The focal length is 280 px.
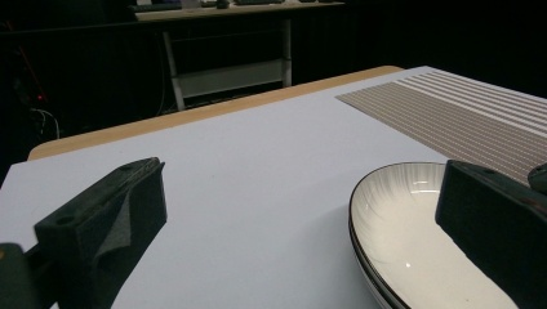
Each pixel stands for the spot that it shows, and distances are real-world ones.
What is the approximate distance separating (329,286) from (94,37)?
3.505 ft

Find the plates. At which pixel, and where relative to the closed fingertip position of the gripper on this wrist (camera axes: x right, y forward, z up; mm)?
(414, 219), offset (117, 138, -51)

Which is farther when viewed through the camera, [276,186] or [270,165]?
[270,165]

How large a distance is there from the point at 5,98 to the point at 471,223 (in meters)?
1.519

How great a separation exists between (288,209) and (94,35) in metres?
0.982

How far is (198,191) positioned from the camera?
1.016 ft

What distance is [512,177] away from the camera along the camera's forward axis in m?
0.315

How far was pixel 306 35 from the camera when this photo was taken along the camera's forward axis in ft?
6.008

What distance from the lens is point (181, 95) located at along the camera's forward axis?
5.416 ft

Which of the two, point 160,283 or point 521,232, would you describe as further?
point 160,283

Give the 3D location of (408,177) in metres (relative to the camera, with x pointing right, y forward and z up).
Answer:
(0.128, 0.266, -0.021)

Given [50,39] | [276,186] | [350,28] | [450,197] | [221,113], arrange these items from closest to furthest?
1. [450,197]
2. [276,186]
3. [221,113]
4. [50,39]
5. [350,28]

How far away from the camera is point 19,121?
3.792 ft

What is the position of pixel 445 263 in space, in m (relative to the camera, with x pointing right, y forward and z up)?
(0.135, 0.219, -0.086)

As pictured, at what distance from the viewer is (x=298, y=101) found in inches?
20.03

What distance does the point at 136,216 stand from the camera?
75mm

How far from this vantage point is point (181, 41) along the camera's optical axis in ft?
5.067

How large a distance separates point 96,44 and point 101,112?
1.192 ft
